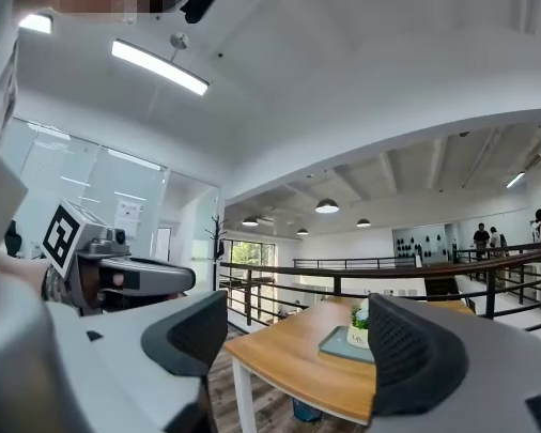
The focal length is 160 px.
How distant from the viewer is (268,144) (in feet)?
8.247

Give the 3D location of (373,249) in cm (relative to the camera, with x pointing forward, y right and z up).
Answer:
(593.9, 435.3, -142.5)

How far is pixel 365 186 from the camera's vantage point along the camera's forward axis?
17.614 ft

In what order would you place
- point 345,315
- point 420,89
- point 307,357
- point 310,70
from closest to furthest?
1. point 307,357
2. point 345,315
3. point 420,89
4. point 310,70

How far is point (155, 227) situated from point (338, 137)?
8.780ft

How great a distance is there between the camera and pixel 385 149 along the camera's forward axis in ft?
4.220

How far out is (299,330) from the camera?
0.648 meters

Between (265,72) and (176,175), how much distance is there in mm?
2121

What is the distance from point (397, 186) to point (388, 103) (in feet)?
17.134

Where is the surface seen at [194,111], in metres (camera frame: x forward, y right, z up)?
(2.684, -1.493, 1.959)

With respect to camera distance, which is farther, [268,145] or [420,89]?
[268,145]

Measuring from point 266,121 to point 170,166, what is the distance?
5.926ft

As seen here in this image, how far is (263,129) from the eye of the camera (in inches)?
108.48

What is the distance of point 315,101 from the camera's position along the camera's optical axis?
194.8 centimetres

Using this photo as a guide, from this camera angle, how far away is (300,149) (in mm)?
1950

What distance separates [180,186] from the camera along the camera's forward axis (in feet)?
9.192

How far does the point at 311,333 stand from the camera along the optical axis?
619mm

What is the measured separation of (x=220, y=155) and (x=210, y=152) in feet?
0.739

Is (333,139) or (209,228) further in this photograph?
(209,228)

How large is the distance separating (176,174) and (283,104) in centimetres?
212.3

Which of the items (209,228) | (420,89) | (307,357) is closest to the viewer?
(307,357)

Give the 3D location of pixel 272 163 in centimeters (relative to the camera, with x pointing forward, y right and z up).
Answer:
(231.9, 1.3, 78.4)

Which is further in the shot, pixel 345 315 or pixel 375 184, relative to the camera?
pixel 375 184
